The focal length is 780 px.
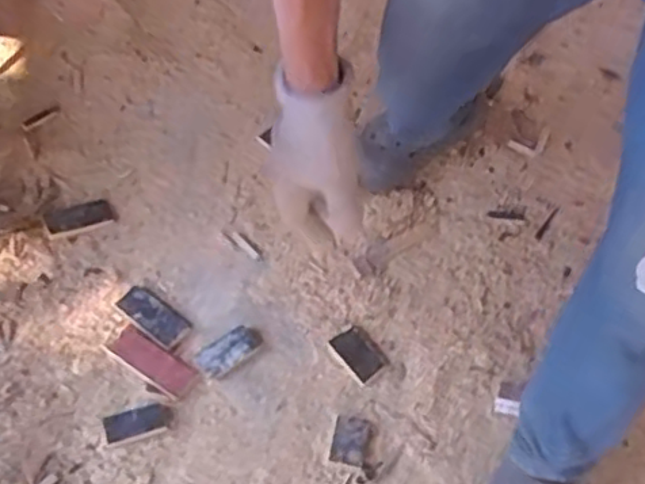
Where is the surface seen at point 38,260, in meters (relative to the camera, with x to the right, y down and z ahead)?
(-0.441, 0.030, 1.241)

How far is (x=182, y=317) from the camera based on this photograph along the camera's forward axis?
1.21 metres

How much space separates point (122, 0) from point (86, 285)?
616 mm

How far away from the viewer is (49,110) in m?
1.43

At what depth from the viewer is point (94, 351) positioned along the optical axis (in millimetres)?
1169

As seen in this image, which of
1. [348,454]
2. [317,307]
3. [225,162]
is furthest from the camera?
[225,162]

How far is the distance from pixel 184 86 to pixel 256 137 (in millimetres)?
202

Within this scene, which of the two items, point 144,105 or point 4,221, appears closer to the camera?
point 4,221

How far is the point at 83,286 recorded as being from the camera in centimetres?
123.2

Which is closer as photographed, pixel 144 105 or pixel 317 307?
pixel 317 307

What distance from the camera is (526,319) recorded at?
120.0 centimetres

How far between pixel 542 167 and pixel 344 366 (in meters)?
0.50

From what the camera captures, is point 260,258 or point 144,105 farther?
point 144,105

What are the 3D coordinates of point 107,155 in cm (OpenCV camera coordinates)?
(-37.4, -15.1, 138.5)

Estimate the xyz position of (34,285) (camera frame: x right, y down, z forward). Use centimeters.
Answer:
(-43.7, 6.6, 121.2)

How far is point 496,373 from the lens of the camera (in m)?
1.16

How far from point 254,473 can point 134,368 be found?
23.7 centimetres

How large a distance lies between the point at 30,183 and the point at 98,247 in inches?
6.81

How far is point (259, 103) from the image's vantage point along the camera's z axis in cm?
142.2

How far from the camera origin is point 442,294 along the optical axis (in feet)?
4.06

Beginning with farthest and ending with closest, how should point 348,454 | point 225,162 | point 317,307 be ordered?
point 225,162 > point 317,307 > point 348,454

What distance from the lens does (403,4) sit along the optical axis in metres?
0.80

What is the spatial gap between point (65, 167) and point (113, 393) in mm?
433
